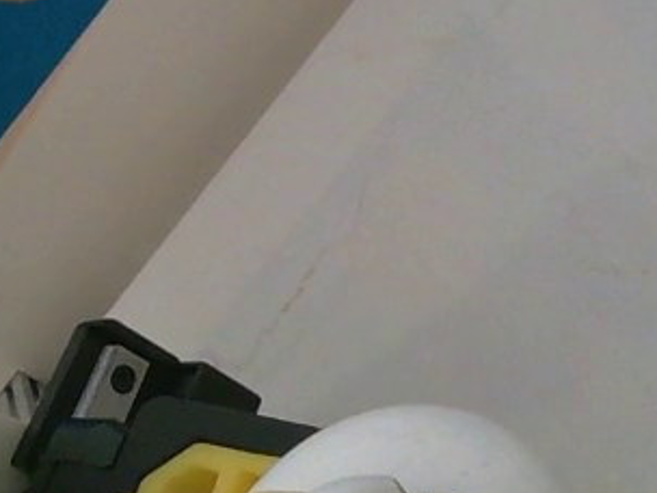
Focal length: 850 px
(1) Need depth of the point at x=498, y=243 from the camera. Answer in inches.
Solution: 15.2 inches, roughly.
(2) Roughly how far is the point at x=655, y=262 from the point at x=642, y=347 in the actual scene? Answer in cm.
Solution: I'd say 3.5 centimeters.
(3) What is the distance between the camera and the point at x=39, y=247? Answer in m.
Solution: I'd estimate 0.681 meters.
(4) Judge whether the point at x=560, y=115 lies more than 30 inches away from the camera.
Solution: no
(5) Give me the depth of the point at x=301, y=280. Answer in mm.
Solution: The depth is 484 millimeters.
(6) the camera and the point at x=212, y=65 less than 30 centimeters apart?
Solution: no
